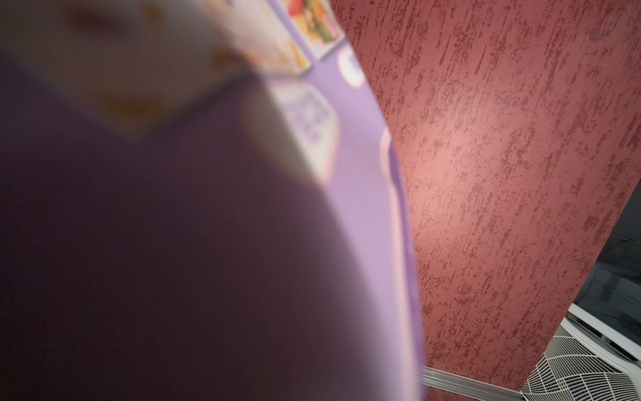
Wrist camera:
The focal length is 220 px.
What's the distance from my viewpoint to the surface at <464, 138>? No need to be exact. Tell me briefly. It's roughly 57 cm from the lens.
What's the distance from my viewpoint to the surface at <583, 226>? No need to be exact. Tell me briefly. I'd say 59 cm.
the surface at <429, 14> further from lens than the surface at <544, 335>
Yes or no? No.
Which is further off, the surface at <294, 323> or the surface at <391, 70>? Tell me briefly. The surface at <391, 70> sits farther back.
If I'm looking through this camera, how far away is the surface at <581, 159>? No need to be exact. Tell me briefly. 55 cm.
